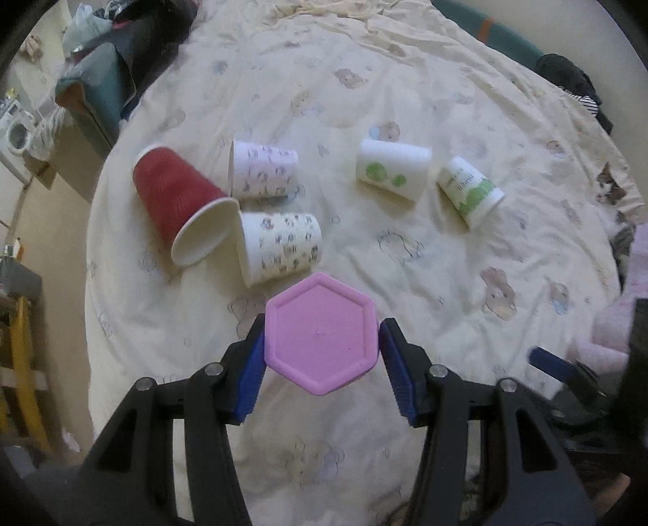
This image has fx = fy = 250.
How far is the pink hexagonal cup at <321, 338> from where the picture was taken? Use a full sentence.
The pink hexagonal cup at <321, 338> is at a depth of 88 mm.
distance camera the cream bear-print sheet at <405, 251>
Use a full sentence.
From where the picture was taken, the cream bear-print sheet at <405, 251> is about 277 mm away.
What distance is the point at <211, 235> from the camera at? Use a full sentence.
The camera sees the point at <211, 235> at a depth of 240 mm.
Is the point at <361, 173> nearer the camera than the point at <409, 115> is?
Yes.
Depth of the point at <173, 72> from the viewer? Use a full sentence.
The point at <173, 72> is at a depth of 347 mm.
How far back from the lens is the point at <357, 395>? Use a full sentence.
Relative to the camera, the point at <357, 395> sits at a depth of 207 mm.
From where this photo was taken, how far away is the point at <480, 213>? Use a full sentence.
The point at <480, 213> sits 256 mm from the camera.
